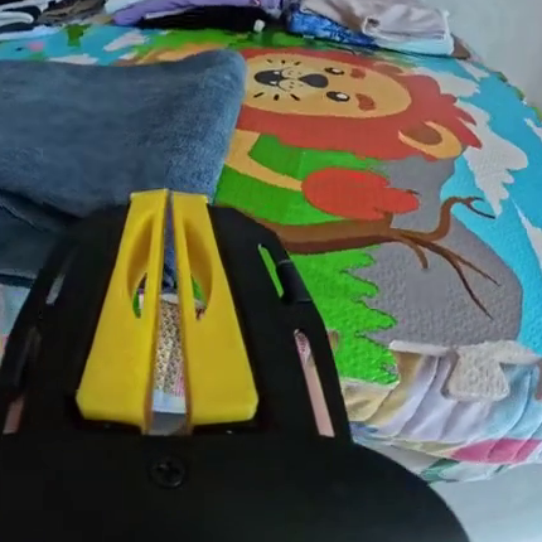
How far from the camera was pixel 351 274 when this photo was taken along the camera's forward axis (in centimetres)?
25.9

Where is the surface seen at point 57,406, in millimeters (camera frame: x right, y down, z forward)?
(-37, 27, 56)

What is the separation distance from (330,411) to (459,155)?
40.6 cm

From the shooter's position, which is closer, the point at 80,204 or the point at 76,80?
the point at 80,204

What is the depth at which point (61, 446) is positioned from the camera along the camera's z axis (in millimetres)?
47

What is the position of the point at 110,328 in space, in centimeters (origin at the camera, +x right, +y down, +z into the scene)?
(-3.4, 1.3, 7.0)

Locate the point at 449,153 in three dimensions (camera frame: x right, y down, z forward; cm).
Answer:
(21.4, -12.3, 38.1)

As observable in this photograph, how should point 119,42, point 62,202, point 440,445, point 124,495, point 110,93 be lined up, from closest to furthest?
point 124,495 < point 62,202 < point 440,445 < point 110,93 < point 119,42

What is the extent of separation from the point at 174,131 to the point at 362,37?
1.907 feet

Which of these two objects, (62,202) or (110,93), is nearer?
(62,202)

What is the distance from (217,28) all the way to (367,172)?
0.574 m

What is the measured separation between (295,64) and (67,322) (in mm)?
586

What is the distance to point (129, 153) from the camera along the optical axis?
0.285 metres

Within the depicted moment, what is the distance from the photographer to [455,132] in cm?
41.8

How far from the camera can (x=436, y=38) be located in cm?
63.9

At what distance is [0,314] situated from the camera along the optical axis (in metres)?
0.247

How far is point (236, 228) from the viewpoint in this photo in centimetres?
10.0

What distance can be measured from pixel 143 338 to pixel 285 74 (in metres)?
0.523

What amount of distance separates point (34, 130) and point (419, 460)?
508 millimetres

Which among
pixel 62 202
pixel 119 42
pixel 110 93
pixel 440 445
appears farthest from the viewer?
pixel 119 42

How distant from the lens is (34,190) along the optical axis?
9.16 inches

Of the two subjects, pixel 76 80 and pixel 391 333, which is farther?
pixel 76 80

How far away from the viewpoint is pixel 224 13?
629 mm
